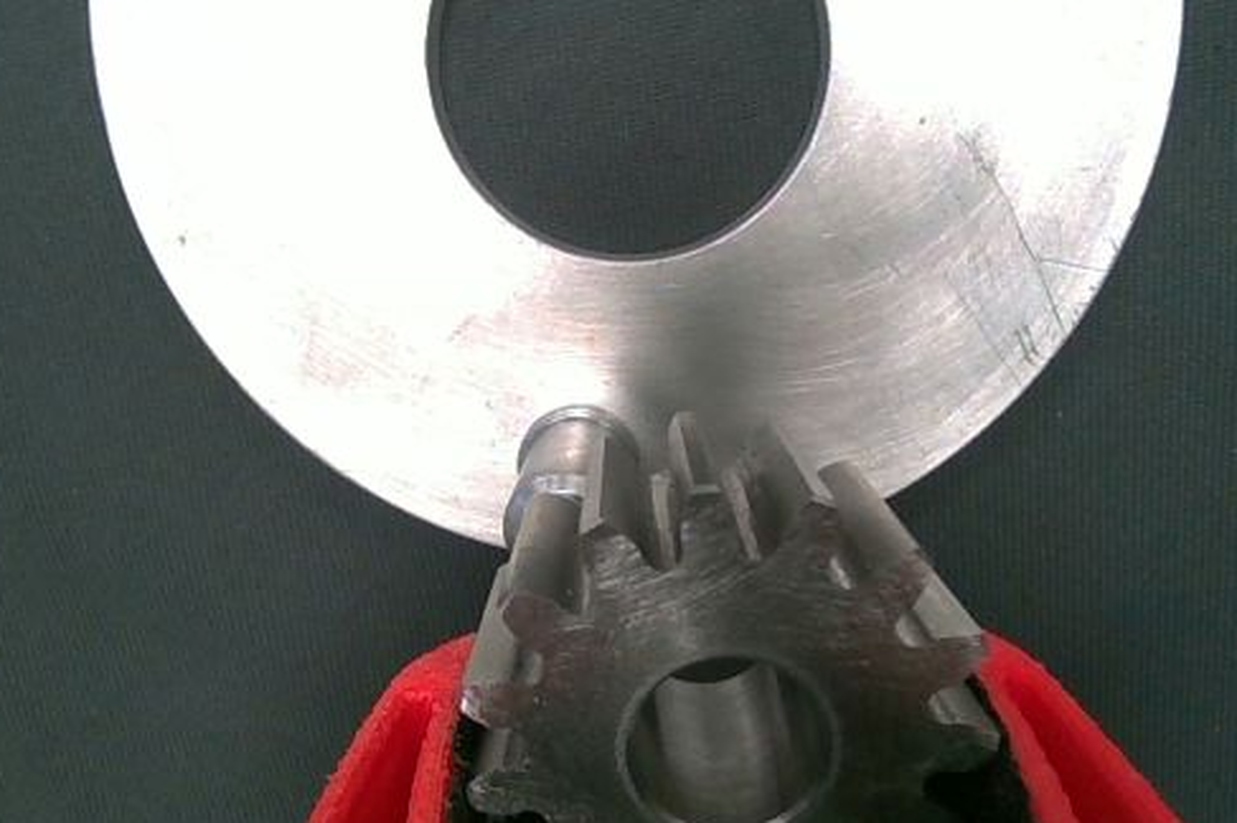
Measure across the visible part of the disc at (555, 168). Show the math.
Physical size ≈ 13.5 cm
Edge pixels: (120, 168), (1149, 168)
Size in the image = 1149 - 120 = 1029 px
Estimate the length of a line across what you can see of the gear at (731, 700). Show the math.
Physical size ≈ 3.9 cm
Edge pixels: (480, 637), (975, 762)
Size in the image = √((975 - 480)² + (762 - 637)²) = 511 px
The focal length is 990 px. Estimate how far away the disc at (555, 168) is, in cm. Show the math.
Depth = focal length · physical size / size in the image = 990 · 13.5 / 1029 = 13.0 cm
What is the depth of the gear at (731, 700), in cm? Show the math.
Depth = focal length · physical size / size in the image = 990 · 3.9 / 511 = 7.6 cm
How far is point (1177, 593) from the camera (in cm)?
14.7
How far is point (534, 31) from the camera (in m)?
0.129
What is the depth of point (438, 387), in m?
0.136
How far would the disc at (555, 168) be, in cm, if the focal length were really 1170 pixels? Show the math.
Depth = focal length · physical size / size in the image = 1170 · 13.5 / 1029 = 15.3 cm
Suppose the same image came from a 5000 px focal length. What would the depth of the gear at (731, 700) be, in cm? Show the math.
Depth = focal length · physical size / size in the image = 5000 · 3.9 / 511 = 38.2 cm
